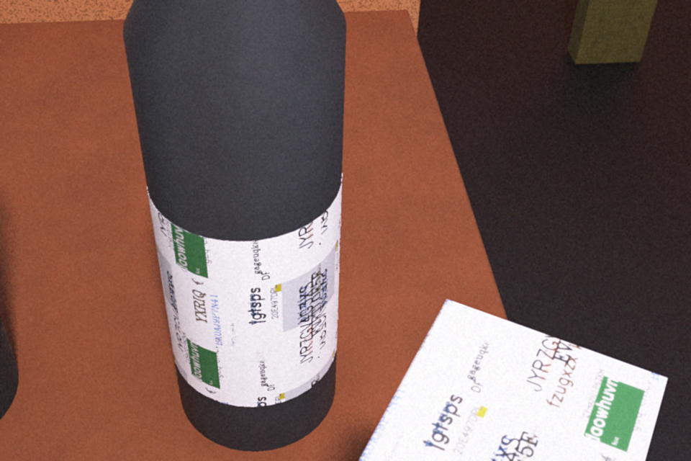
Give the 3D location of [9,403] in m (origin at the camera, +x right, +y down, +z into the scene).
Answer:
(-0.185, 0.095, 0.505)

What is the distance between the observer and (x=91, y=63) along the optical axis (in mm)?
758

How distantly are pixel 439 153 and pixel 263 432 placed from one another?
28.4cm

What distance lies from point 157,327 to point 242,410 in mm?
111

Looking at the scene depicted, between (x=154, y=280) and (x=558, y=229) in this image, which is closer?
(x=154, y=280)

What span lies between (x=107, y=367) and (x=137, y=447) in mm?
59

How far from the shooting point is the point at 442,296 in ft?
1.89

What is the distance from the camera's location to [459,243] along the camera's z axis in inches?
24.05

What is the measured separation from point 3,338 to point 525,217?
1.19 metres

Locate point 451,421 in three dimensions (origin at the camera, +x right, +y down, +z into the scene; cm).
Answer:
(2.8, 4.9, 23.8)

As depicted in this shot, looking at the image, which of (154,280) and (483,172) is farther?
(483,172)

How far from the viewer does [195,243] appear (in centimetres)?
38.9

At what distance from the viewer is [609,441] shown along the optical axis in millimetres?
234

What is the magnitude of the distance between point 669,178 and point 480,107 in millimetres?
384

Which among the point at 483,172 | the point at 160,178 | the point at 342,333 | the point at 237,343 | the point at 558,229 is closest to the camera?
the point at 160,178

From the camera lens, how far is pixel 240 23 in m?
0.33

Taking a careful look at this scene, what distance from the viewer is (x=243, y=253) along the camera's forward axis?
0.39 meters

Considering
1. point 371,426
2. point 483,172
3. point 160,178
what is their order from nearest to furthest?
point 160,178
point 371,426
point 483,172

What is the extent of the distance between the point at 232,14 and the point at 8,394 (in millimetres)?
283

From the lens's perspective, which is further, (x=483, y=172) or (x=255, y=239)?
(x=483, y=172)

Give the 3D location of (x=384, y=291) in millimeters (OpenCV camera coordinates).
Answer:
(25, 38, 577)

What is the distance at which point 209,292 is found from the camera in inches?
16.05

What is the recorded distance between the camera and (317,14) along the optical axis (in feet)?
1.12
